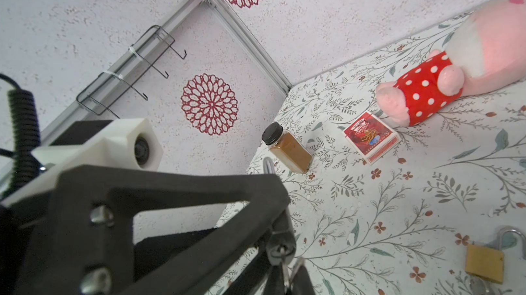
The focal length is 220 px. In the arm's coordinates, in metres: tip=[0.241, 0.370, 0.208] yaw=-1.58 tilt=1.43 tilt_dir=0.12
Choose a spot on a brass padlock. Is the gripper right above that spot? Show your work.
Brass padlock: at (484, 258)
Where the gripper would land: (287, 278)
Offset right in the image ≈ 0.072 m
Offset up in the image ≈ 0.053 m
Image right, in the arm's axes = (cos(yaw), sin(yaw)) = (cos(-1.58), sin(-1.58)) = (-0.009, -1.000)
Image up, in the arm's axes = (-sin(yaw), cos(yaw)) = (1.000, -0.009)
Move = offset right × image right + offset up × image up = 0.072 × (-0.009, -1.000) + 0.053 × (1.000, -0.009) = (0.052, -0.072) m
Target = tip + move = (0.241, 0.370) + (0.052, -0.072) = (0.293, 0.298) m
Distance to move = √(0.052² + (-0.072)²) = 0.089 m
Lined up (within 0.02 m)? 0.089 ≥ 0.02, so no
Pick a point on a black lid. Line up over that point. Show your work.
Black lid: at (273, 132)
Where the gripper would land: (287, 278)
Offset right in the image ≈ -0.095 m
Offset up in the image ≈ 0.295 m
Image right, in the arm's axes = (cos(yaw), sin(yaw)) = (cos(-1.58), sin(-1.58)) = (-0.009, -1.000)
Image up, in the arm's axes = (-sin(yaw), cos(yaw)) = (1.000, -0.009)
Move = offset right × image right + offset up × image up = -0.095 × (-0.009, -1.000) + 0.295 × (1.000, -0.009) = (0.296, 0.092) m
Target = tip + move = (0.241, 0.370) + (0.296, 0.092) = (0.537, 0.462) m
Distance to move = √(0.296² + 0.092²) = 0.310 m
Lined up before moving (within 0.02 m)? 0.310 ≥ 0.02, so no
